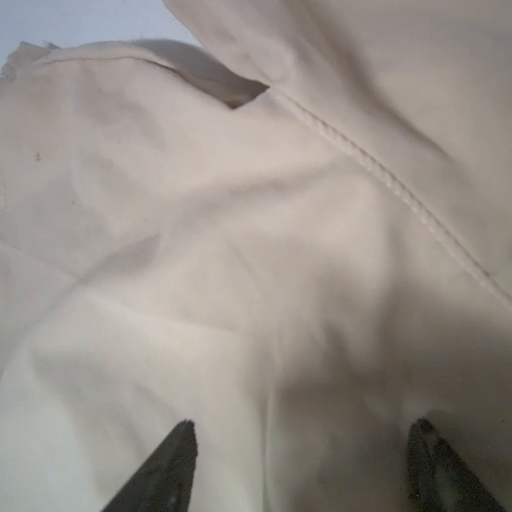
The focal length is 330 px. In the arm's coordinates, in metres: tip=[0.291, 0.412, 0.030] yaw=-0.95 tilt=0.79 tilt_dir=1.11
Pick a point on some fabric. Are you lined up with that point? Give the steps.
Fabric: pixel (191, 215)
Where the gripper would land if lowered straight down: (319, 422)
Error right in the picture ≈ -0.049 m
Error up in the picture ≈ 0.069 m
Picture right, in the arm's axes = (cos(yaw), sin(yaw)) = (cos(-0.95), sin(-0.95)) = (0.582, -0.813)
Picture up, in the arm's axes = (-sin(yaw), cos(yaw)) = (0.813, 0.582)
Move = error right × picture right + error up × picture up = -0.049 × (0.582, -0.813) + 0.069 × (0.813, 0.582) = (0.028, 0.080) m
Goal = tip + move = (0.291, 0.412) + (0.028, 0.080) = (0.319, 0.492) m
Length of the move = √(0.028² + 0.080²) = 0.085 m
Lined up (within 0.02 m)? 0.085 ≥ 0.02, so no
